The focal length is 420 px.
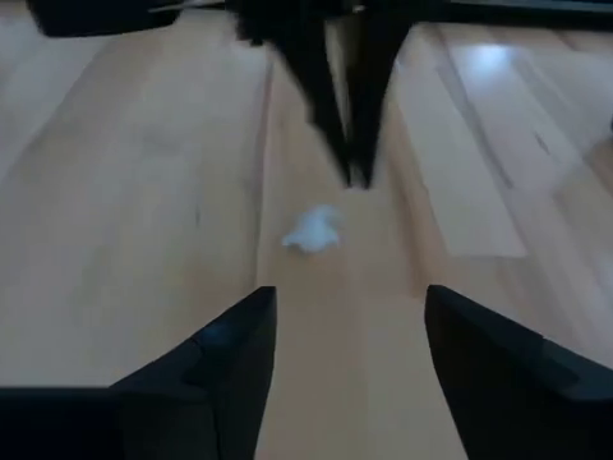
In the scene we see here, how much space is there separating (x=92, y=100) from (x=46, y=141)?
5.0 cm

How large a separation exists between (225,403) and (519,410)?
0.05 m

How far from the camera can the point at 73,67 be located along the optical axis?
315 millimetres

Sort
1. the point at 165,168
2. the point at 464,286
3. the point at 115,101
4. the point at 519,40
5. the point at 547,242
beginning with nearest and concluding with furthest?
the point at 464,286, the point at 547,242, the point at 165,168, the point at 115,101, the point at 519,40

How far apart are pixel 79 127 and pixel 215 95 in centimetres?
9.1

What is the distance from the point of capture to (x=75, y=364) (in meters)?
0.16

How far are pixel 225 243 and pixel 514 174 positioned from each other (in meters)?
0.18

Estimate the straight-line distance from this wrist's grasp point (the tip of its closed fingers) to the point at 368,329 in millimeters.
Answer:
70

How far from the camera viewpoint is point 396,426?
0.482 feet

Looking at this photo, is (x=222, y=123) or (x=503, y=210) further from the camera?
(x=222, y=123)

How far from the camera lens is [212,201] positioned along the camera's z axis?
0.727ft

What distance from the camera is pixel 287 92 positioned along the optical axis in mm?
306

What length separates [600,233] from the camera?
0.722 ft

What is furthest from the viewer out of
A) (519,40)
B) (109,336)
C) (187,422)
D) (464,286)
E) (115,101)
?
(519,40)

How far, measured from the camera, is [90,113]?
273mm

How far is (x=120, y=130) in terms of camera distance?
0.26m

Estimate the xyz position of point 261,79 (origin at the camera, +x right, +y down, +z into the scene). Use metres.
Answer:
(-0.035, -0.115, 0.316)

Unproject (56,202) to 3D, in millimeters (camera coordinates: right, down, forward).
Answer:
(-130, -14, 215)

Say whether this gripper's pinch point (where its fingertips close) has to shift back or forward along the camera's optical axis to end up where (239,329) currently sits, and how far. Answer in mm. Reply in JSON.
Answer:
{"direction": "back", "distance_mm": 31}

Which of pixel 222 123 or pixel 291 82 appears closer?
pixel 222 123

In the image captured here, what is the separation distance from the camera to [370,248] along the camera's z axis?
0.20 m

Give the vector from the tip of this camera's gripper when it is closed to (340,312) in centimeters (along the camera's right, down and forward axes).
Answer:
(0.3, 1.7, 6.9)

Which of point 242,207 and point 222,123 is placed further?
point 222,123

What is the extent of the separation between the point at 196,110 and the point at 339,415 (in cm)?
21.7

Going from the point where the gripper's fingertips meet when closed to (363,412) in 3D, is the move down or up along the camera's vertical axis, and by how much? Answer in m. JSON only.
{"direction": "down", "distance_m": 0.048}

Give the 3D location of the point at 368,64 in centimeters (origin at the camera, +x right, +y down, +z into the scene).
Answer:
(2.4, -6.5, 16.2)

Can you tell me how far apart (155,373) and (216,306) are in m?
0.12
